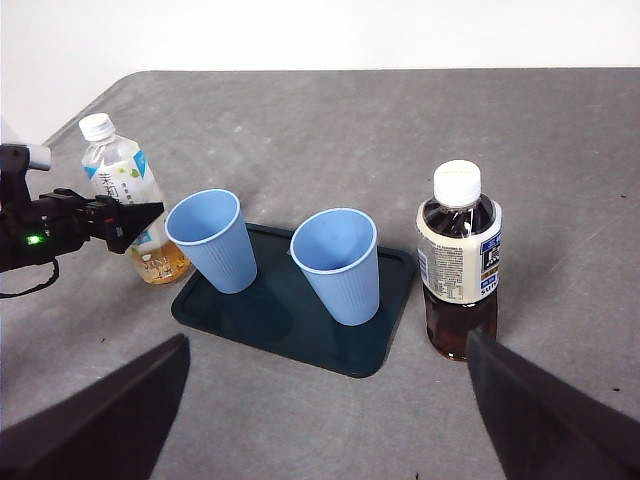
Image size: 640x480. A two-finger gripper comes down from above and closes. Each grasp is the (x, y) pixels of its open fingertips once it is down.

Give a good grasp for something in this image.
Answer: [[174, 252], [248, 213]]

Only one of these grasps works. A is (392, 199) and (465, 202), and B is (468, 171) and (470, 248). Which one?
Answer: B

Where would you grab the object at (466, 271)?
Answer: [[400, 202], [525, 194]]

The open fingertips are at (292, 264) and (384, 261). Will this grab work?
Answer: Yes

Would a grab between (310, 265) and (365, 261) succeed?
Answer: No

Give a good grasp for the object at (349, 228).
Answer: [[294, 270], [383, 244]]

